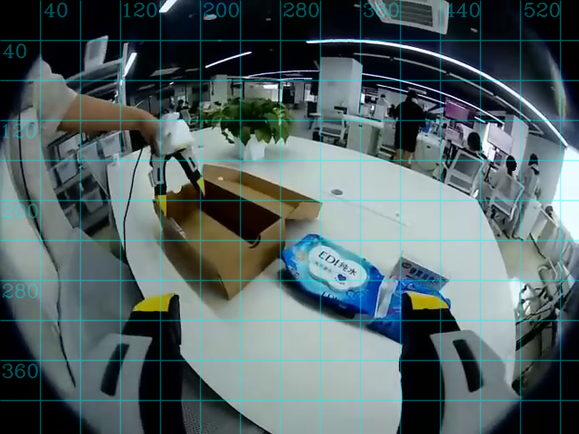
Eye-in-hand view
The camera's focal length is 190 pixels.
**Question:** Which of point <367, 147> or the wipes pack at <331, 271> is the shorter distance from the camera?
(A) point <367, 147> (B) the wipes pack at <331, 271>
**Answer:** (B) the wipes pack at <331, 271>

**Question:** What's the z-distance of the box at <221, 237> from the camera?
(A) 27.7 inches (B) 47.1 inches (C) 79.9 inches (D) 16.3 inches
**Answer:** (D) 16.3 inches

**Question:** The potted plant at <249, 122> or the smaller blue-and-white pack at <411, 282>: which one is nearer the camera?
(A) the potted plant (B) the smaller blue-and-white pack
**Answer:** (B) the smaller blue-and-white pack

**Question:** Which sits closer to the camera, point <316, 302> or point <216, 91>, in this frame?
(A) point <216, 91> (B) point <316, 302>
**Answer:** (B) point <316, 302>

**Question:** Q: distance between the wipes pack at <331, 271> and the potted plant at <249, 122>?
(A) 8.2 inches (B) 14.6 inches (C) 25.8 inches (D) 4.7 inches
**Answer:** (C) 25.8 inches

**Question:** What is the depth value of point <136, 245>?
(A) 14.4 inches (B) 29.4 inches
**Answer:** (A) 14.4 inches

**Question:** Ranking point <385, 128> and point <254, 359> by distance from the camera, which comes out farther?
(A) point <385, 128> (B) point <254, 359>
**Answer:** (A) point <385, 128>

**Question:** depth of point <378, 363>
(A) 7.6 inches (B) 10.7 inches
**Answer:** (A) 7.6 inches

